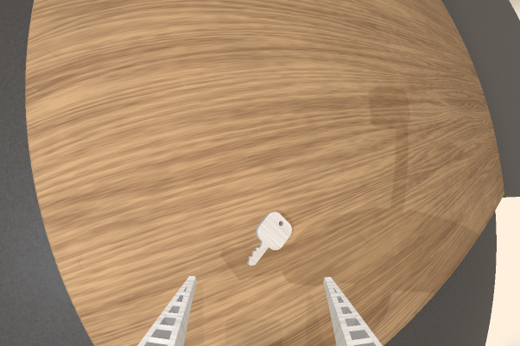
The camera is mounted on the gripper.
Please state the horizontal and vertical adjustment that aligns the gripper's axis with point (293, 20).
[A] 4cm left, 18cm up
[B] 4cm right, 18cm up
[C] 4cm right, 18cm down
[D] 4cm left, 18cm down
[B] 4cm right, 18cm up
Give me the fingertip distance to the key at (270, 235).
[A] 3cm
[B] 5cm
[B] 5cm
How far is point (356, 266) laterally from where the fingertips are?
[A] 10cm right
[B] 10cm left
[A] 10cm right
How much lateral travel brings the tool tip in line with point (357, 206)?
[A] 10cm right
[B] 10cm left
[A] 10cm right
